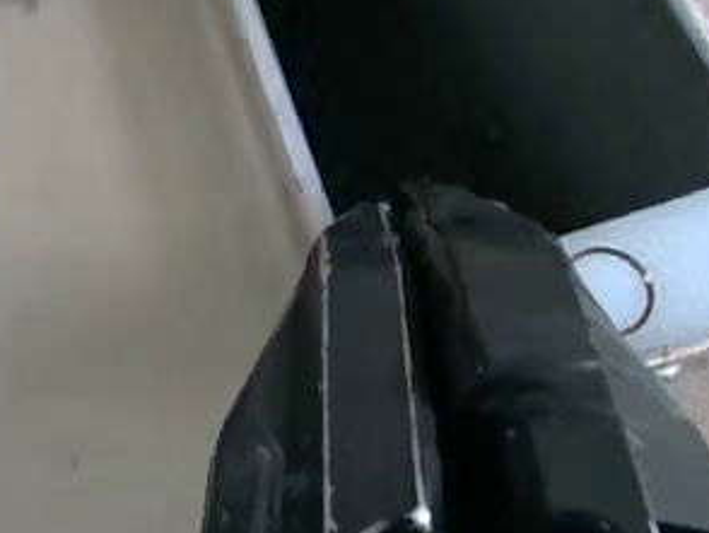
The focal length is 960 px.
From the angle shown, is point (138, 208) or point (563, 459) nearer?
point (563, 459)

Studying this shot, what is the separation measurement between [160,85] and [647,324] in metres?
0.067

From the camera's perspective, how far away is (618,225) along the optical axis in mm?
113

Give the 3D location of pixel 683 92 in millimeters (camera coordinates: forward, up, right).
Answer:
(119, 22, 41)

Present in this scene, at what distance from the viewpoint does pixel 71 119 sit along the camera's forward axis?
12.2cm

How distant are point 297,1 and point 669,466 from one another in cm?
8.2

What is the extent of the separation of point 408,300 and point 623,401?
1.8cm

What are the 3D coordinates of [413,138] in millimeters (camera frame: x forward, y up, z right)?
(116, 16, 7)

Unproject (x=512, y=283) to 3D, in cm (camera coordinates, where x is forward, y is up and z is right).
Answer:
(7.2, -0.1, 1.2)

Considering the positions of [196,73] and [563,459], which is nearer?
[563,459]

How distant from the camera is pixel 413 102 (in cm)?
11.8

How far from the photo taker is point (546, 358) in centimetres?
6.7

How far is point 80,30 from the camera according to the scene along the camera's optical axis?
0.417 ft

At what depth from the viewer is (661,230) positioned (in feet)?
0.369

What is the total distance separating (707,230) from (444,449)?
0.192ft

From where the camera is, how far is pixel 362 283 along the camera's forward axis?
0.076 metres

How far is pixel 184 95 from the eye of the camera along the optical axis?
123 mm

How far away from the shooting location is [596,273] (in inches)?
4.37

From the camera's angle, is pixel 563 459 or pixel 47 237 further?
pixel 47 237

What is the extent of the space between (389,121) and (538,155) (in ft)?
0.061
